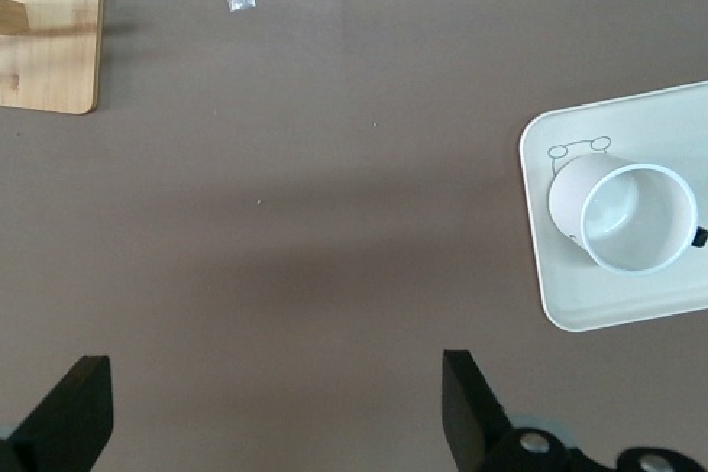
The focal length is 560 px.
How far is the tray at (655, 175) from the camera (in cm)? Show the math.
Physical span ≈ 22.0 cm
Edges: (641, 94), (680, 311)
Apparent span = √((680 - 641)² + (311 - 94)²) = 220 px
Distance = focal length × physical span / apparent span = 560 × 22.0 / 220 = 56.0 cm
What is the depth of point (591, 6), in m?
0.512
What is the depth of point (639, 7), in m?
0.511
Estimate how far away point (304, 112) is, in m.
0.530
